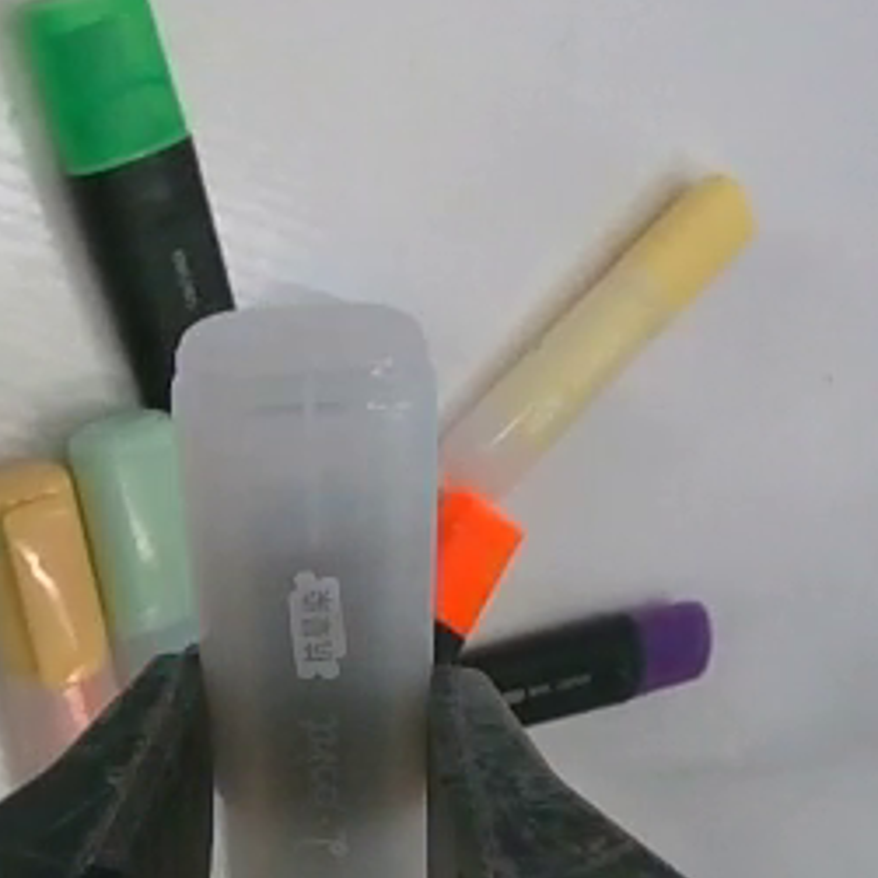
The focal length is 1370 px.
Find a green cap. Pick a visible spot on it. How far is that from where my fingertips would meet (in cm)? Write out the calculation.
Where the fingertips would meet: at (323, 690), depth ≈ 14.9 cm
Green cap: at (92, 40), depth ≈ 25.4 cm
Forward = object depth - fingertip depth = 25.4 - 14.9 = 10.5 cm
Right of the fingertips ≈ -4.7 cm
Down from the fingertips ≈ -10.9 cm
Distance = √(forward² + right² + down²) = √(10.5² + (-4.7)² + (-10.9)²) = 15.8 cm
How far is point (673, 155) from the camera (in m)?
0.38
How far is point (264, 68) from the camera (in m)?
0.29
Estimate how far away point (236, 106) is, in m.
0.29
